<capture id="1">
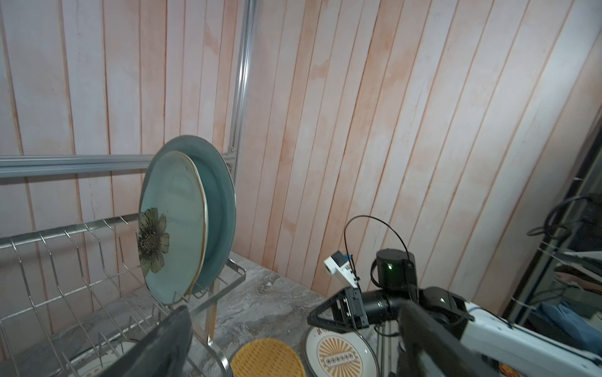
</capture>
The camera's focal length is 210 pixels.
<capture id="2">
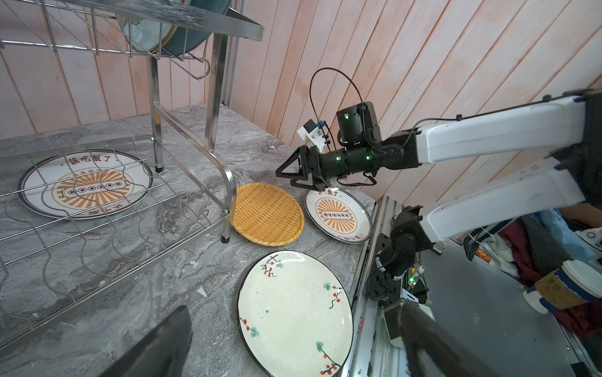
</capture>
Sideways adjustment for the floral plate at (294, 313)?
0.4 cm to the right
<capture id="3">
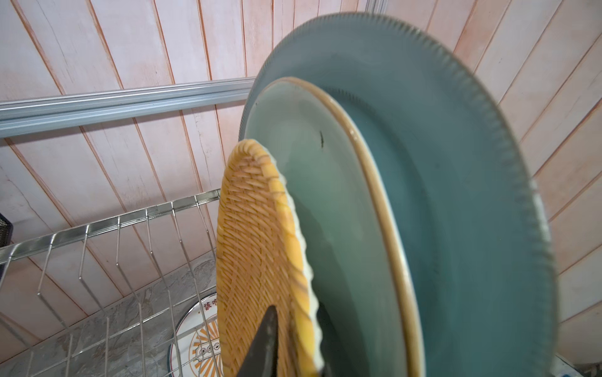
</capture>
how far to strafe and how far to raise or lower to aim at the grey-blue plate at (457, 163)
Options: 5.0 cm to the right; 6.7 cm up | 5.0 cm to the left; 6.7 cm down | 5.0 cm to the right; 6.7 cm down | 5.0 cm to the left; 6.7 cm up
5.0 cm to the right; 6.7 cm up
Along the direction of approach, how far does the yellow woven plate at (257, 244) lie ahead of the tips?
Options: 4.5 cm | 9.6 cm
4.5 cm
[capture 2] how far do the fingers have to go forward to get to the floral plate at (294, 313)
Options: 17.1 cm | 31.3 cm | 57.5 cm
17.1 cm
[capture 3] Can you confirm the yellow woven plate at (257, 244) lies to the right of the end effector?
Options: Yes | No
No
